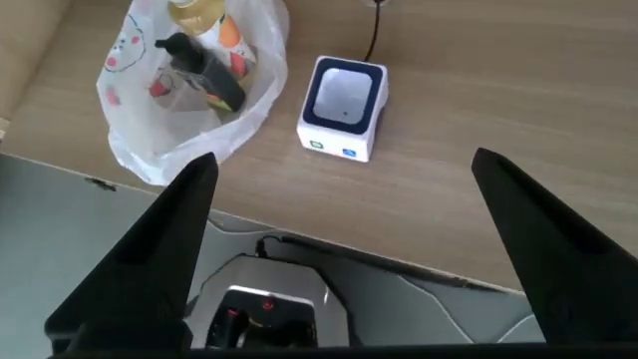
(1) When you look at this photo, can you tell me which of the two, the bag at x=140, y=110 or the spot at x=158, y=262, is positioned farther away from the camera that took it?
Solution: bag at x=140, y=110
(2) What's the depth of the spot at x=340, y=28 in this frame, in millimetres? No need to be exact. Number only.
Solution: 494
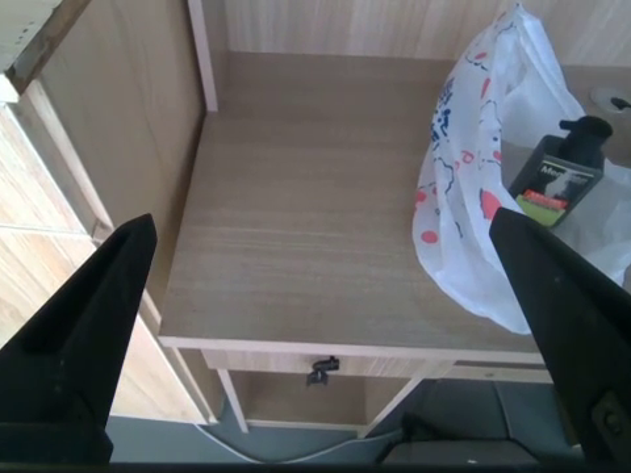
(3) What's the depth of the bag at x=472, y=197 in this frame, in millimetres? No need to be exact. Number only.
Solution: 424
